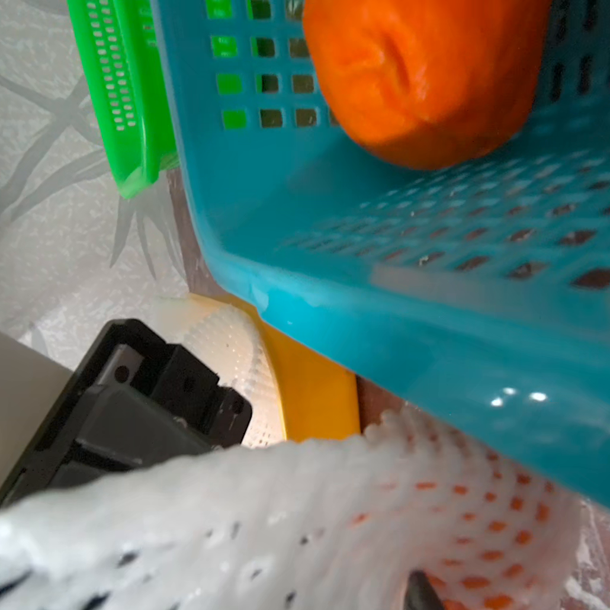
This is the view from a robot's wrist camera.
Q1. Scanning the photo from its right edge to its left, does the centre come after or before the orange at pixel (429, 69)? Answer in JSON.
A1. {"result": "after"}

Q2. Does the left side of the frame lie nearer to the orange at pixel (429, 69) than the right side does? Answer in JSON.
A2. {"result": "no"}

